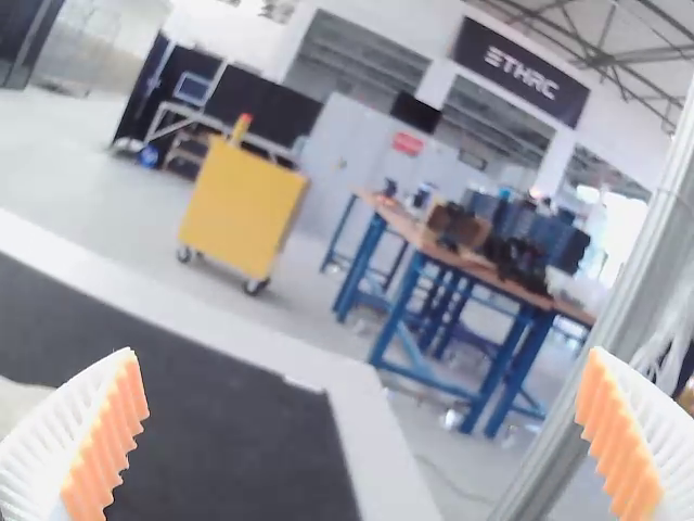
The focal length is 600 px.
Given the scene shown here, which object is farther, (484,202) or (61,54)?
(61,54)

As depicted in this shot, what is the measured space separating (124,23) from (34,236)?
25.088ft

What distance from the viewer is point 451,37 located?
261.22 inches

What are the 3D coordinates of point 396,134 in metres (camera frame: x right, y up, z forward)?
(0.454, 1.540, 6.465)

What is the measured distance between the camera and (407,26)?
657.2 centimetres

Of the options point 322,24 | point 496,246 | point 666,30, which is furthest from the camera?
point 322,24

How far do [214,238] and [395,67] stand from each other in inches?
151.65

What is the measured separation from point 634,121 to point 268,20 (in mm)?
4902

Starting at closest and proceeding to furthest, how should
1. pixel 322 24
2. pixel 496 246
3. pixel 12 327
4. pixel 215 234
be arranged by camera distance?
pixel 12 327 < pixel 496 246 < pixel 215 234 < pixel 322 24

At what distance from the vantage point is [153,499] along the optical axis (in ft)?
1.651

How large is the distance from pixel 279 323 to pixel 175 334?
2.723 m

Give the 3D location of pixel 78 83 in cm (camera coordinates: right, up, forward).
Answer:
(-388.8, 268.0, 715.5)

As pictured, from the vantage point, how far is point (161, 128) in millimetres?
6420

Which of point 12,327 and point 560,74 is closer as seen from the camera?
point 12,327

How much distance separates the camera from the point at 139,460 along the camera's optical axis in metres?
0.552

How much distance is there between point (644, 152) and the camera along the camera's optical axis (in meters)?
6.896

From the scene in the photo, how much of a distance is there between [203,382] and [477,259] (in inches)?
90.76

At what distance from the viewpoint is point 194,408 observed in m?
0.718

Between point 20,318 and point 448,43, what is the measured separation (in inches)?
266.83

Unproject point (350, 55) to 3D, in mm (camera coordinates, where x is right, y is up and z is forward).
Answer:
(-52, 2594, 6728)

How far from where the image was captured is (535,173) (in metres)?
6.960

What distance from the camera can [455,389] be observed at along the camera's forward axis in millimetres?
3261

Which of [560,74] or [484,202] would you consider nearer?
[484,202]
